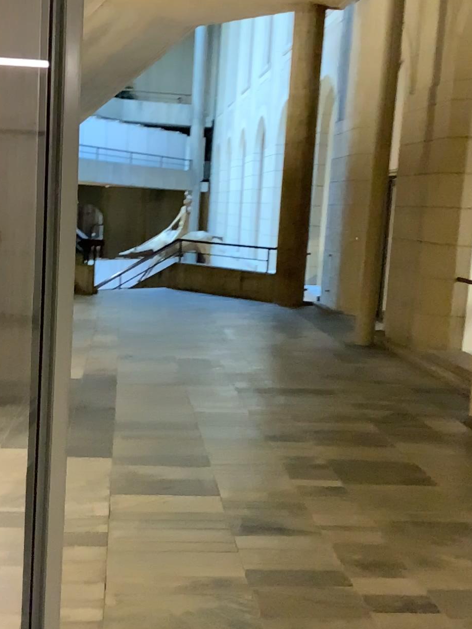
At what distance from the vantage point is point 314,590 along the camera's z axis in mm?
3404

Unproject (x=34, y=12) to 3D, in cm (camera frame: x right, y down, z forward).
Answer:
(-45, -67, 180)

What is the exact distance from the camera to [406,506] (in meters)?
4.45

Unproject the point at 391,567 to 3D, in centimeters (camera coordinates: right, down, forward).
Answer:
(69, 113, 368)

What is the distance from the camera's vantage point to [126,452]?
499 cm

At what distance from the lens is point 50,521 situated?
1.83 metres

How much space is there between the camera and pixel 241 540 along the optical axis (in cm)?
386

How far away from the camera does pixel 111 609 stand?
3128mm

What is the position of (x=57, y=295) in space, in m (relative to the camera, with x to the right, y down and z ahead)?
(-0.38, -0.04, 1.74)

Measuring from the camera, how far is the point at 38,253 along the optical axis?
1.75 meters

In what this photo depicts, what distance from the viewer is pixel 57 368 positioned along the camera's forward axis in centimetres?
178

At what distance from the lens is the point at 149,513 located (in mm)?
4112
